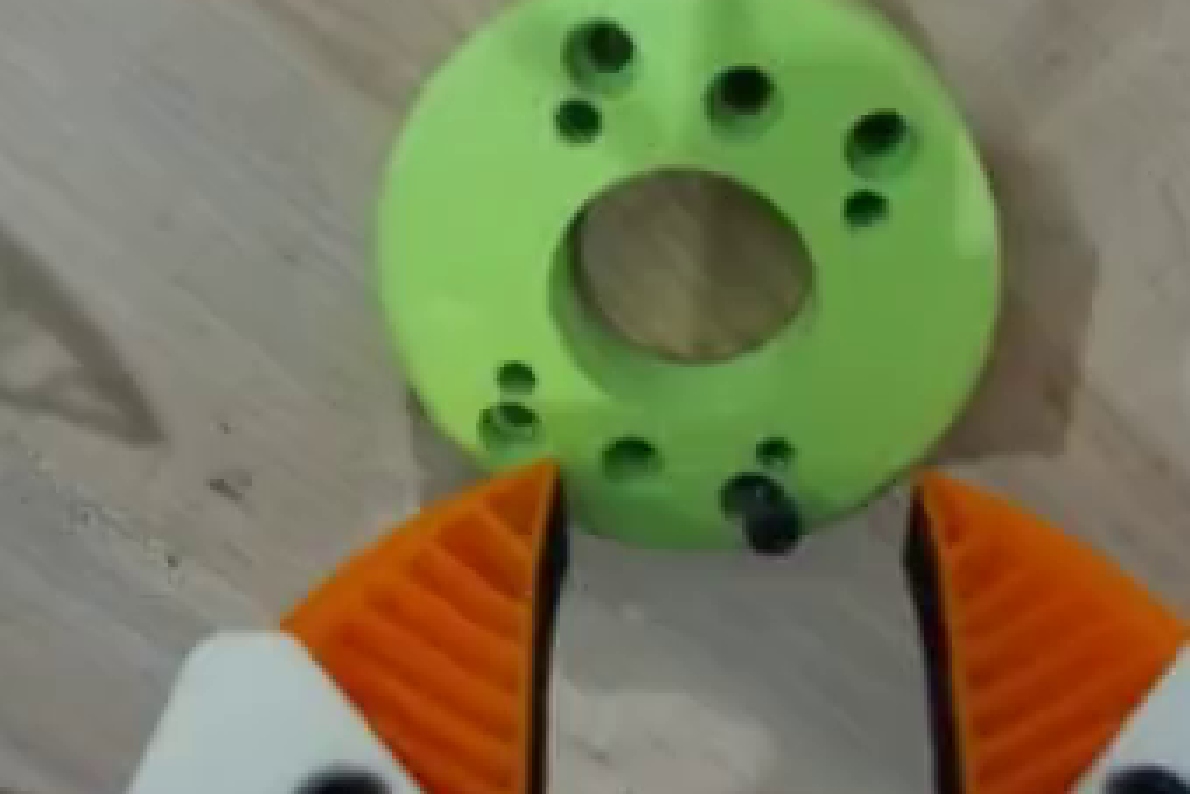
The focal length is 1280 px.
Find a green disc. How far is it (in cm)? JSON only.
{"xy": [680, 61], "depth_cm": 16.7}
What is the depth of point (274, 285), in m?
0.204
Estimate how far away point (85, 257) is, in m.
0.203
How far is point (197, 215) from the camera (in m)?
0.198
